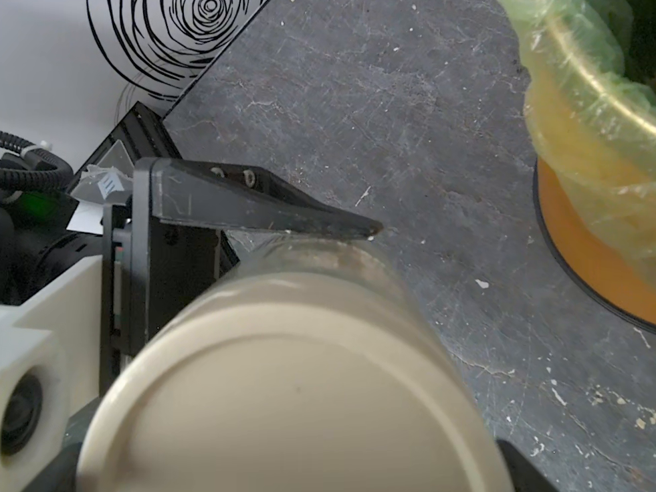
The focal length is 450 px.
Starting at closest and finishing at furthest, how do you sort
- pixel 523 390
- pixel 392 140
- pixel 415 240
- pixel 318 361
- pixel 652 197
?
pixel 318 361
pixel 652 197
pixel 523 390
pixel 415 240
pixel 392 140

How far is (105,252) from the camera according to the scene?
0.166m

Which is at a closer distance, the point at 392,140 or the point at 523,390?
the point at 523,390

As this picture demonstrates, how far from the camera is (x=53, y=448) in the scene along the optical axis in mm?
117

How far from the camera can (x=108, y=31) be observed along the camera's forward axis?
591mm

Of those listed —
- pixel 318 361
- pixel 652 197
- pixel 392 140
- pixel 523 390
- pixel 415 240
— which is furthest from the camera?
pixel 392 140

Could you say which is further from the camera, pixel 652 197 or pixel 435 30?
pixel 435 30

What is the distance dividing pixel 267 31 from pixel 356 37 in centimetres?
14.6

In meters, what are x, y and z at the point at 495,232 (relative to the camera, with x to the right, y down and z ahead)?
(0.151, -0.013, 0.427)

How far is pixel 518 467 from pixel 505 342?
1.095 ft

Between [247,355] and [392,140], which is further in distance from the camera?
[392,140]

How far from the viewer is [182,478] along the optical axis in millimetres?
81

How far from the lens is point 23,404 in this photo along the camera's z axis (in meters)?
0.107

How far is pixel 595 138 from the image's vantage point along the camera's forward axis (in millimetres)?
167

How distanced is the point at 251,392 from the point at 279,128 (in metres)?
0.513

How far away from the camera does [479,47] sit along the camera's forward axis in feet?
1.558

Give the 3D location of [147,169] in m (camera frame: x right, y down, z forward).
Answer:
(-0.065, -0.026, 0.154)

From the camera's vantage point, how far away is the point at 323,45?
22.13 inches

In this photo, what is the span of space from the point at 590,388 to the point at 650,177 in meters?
0.264

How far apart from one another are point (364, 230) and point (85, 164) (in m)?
0.709

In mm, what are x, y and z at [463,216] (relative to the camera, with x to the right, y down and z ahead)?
(127, -28, 442)

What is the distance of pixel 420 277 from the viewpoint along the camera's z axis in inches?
17.53

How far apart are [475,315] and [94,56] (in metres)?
0.592
